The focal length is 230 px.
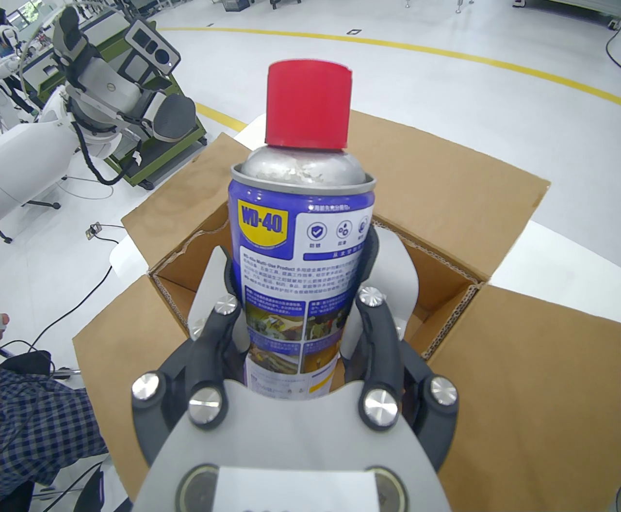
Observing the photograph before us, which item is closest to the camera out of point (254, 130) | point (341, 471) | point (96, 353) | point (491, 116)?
point (341, 471)

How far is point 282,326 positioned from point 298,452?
51mm

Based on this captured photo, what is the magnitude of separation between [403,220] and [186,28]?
4.260 m

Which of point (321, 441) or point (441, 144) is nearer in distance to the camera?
point (321, 441)

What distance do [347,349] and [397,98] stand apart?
192.0 centimetres

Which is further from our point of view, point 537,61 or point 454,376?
point 537,61

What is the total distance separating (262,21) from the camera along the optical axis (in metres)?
2.552

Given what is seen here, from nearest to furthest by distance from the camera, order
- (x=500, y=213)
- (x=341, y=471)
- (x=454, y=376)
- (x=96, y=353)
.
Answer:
1. (x=341, y=471)
2. (x=454, y=376)
3. (x=500, y=213)
4. (x=96, y=353)

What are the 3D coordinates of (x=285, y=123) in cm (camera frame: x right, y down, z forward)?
(-0.7, -4.3, 8.0)

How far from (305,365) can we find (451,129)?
1.713m

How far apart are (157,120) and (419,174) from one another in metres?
0.304

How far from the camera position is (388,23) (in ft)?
6.797

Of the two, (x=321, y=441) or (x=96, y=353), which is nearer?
(x=321, y=441)

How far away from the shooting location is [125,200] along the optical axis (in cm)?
166.0

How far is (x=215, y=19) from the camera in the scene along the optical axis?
112.22 inches

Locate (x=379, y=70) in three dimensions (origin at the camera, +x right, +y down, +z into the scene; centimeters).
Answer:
(58.6, -138.8, 173.9)

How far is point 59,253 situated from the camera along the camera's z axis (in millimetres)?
1526

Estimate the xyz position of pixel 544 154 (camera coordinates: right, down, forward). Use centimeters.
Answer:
(131.8, -50.9, 115.2)

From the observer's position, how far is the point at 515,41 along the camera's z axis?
1634 millimetres

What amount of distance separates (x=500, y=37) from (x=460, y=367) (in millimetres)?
2827

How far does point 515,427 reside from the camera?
125 mm

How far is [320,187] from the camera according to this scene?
0.076m

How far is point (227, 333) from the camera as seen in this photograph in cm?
8.0
